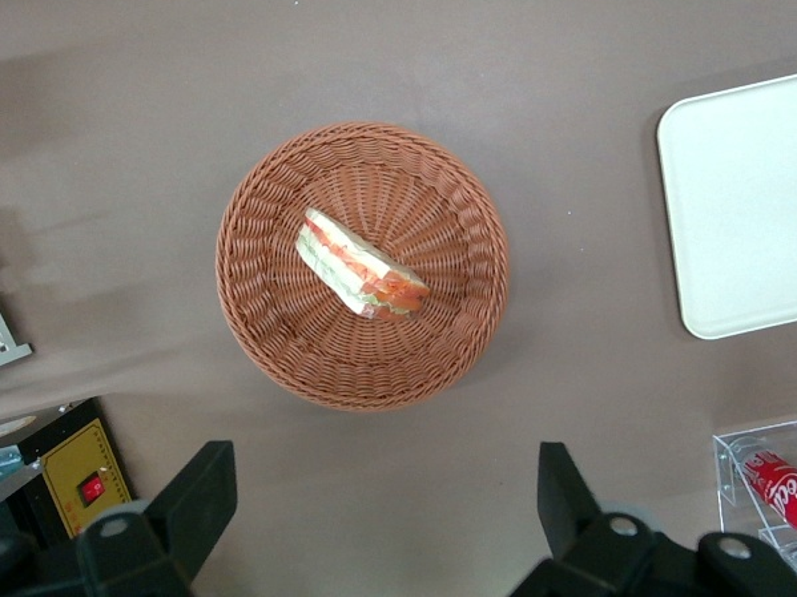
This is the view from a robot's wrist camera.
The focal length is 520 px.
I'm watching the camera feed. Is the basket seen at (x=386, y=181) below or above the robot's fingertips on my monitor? Above
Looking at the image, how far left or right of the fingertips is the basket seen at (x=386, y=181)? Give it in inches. 1.2 inches left
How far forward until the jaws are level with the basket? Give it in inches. About 15.7 inches
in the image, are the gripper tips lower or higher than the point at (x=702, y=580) Higher
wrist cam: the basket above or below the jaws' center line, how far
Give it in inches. 3.8 inches up
